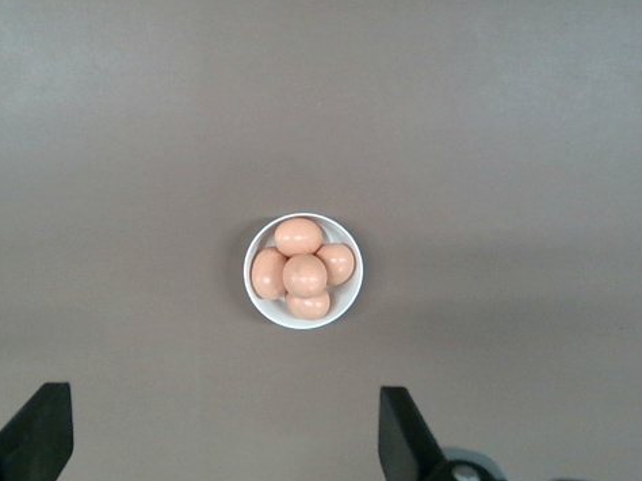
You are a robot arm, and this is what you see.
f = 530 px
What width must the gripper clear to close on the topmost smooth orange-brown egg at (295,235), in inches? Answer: Maybe 1.8 inches.
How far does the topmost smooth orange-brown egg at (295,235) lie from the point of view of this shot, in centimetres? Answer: 51.4 centimetres from the camera.
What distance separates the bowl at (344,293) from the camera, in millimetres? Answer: 532 millimetres or so.
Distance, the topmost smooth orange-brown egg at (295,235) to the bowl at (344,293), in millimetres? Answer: Somewhere around 80 millimetres.
